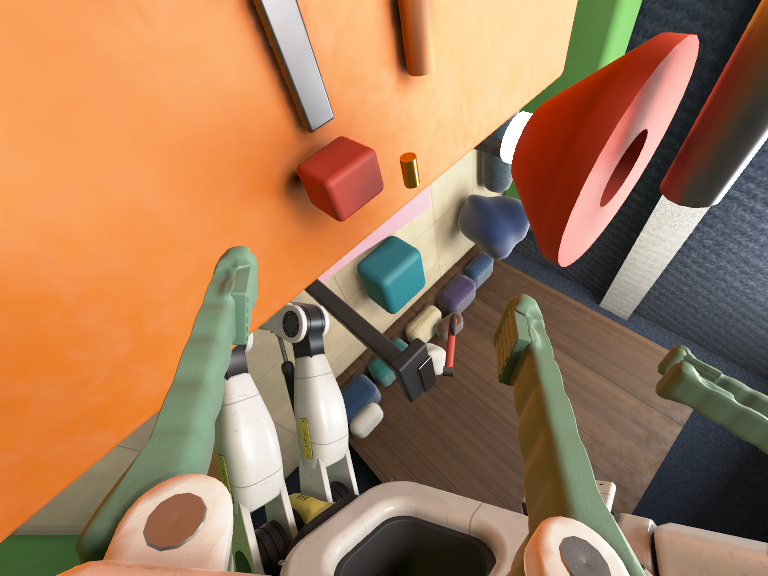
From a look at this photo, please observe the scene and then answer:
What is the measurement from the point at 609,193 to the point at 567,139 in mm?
105

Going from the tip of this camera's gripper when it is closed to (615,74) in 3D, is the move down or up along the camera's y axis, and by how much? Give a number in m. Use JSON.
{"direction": "up", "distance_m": 0.134}

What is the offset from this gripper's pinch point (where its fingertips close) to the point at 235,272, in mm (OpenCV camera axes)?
(-63, -12, -30)

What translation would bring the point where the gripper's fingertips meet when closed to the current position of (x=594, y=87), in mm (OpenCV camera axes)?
(135, -133, 40)

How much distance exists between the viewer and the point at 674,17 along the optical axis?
1376 mm

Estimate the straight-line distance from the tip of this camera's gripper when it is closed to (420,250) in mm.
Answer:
1892

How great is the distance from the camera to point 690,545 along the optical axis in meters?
0.52

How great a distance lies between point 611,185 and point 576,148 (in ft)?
0.37

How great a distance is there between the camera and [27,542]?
3.874 feet

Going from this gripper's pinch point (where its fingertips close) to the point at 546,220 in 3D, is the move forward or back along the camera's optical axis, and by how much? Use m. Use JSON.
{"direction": "forward", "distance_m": 0.064}

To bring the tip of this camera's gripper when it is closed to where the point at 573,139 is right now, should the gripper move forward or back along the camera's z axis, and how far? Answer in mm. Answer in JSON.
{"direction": "forward", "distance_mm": 37}

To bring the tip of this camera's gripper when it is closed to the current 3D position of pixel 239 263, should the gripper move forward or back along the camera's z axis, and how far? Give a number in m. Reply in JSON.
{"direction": "back", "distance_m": 0.026}

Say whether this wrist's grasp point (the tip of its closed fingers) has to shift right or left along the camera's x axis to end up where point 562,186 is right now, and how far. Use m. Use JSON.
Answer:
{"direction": "right", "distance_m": 0.117}

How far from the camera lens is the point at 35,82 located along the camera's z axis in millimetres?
219

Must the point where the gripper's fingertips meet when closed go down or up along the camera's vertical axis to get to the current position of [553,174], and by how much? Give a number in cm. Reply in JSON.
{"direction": "up", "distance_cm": 8.1}

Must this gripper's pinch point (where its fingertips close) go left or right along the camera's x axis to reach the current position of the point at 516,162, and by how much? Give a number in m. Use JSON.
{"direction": "right", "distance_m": 0.111}

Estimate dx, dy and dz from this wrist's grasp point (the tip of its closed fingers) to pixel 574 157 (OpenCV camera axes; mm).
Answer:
(120, -86, 35)

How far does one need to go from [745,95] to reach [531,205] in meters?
0.12

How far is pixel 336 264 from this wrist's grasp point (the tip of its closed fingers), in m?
1.38

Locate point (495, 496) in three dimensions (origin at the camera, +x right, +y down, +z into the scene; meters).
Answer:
(0.599, 1.121, 1.827)
